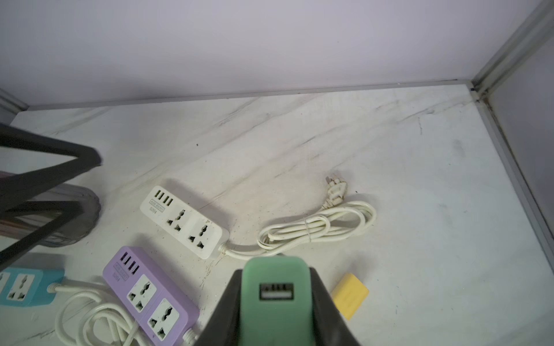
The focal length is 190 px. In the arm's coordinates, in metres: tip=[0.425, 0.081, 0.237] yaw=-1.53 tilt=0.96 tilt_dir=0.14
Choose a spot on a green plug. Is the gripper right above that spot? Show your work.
Green plug: pixel (277, 302)
Spot straight below the gripper: (275, 281)
Offset right in the image ~ 0.004 m
Offset up in the image ~ -0.007 m
Image right, in the arm's axes = (cos(yaw), sin(yaw)) = (cos(-1.53), sin(-1.53)) = (0.041, -0.999)
Image up, in the arm's axes = (-sin(yaw), cos(yaw)) = (0.999, 0.041)
Move = offset right * image right + offset up * image up = 0.004 * (0.041, -0.999) + (-0.007) * (0.999, 0.041) = (-0.007, -0.004) m
New position = tip + move = (0.425, 0.081) + (-0.007, -0.004) = (0.418, 0.077) m
Length of the move = sqrt((-0.007)**2 + (-0.004)**2) = 0.008 m
Lined up (within 0.02 m)? 0.008 < 0.02, so yes
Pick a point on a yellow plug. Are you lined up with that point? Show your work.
Yellow plug: pixel (349, 295)
Spot straight below the gripper: (275, 281)
Offset right in the image ~ 0.066 m
Offset up in the image ~ -0.013 m
Image right, in the arm's axes = (cos(yaw), sin(yaw)) = (cos(-1.53), sin(-1.53)) = (0.041, -0.999)
Image up, in the arm's axes = (-sin(yaw), cos(yaw)) = (0.999, 0.041)
Move = offset right * image right + offset up * image up = 0.066 * (0.041, -0.999) + (-0.013) * (0.999, 0.041) = (-0.010, -0.066) m
New position = tip + move = (0.425, 0.081) + (-0.010, -0.066) = (0.415, 0.015) m
Length of the move = sqrt((-0.010)**2 + (-0.066)**2) = 0.067 m
Lined up (within 0.02 m)? 0.067 >= 0.02, so no
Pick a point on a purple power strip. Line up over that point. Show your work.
Purple power strip: pixel (149, 300)
Spot straight below the gripper: (275, 281)
Offset right in the image ~ -0.205 m
Offset up in the image ~ -0.023 m
Image right, in the arm's axes = (cos(yaw), sin(yaw)) = (cos(-1.53), sin(-1.53)) = (0.041, -0.999)
Image up, in the arm's axes = (-sin(yaw), cos(yaw)) = (0.999, 0.041)
Move = offset right * image right + offset up * image up = -0.205 * (0.041, -0.999) + (-0.023) * (0.999, 0.041) = (-0.031, 0.204) m
New position = tip + move = (0.425, 0.081) + (-0.031, 0.204) = (0.394, 0.285) m
Length of the move = sqrt((-0.031)**2 + 0.204**2) = 0.206 m
Lined up before the move (within 0.02 m)? 0.206 >= 0.02, so no
